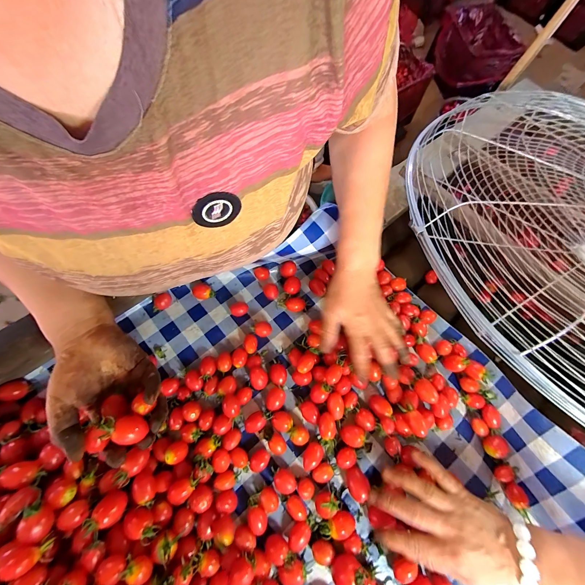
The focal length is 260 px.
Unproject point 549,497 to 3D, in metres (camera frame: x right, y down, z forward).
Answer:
(0.317, 0.252, 0.328)

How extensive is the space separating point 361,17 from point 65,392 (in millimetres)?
376

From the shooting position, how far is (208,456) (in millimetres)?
339

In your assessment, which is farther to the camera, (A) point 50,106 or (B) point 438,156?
(B) point 438,156

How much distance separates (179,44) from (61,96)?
7.2 cm

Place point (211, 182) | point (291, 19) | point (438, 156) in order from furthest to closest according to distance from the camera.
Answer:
point (438, 156) > point (211, 182) > point (291, 19)

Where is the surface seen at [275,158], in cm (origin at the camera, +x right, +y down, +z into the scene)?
(-1.2, -9.4, 18.3)

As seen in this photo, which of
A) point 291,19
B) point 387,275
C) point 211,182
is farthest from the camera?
point 387,275

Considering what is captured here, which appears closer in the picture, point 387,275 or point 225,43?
point 225,43

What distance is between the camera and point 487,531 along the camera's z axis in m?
0.287

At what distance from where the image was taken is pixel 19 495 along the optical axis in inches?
10.98

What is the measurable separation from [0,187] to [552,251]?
27.69 inches

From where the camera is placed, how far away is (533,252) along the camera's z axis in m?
0.476

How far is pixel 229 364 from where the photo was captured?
385mm

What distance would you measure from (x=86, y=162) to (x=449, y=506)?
46.5cm

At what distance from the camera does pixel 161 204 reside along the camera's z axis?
0.189 metres

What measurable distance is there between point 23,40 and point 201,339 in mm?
344

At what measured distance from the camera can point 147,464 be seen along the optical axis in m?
0.328

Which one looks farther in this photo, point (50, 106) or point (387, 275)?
point (387, 275)

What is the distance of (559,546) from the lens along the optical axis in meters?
0.268

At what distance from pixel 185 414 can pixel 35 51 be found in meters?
0.361

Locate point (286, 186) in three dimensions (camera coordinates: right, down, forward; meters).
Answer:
(-0.005, -0.084, 0.204)

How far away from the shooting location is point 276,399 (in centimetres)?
36.8
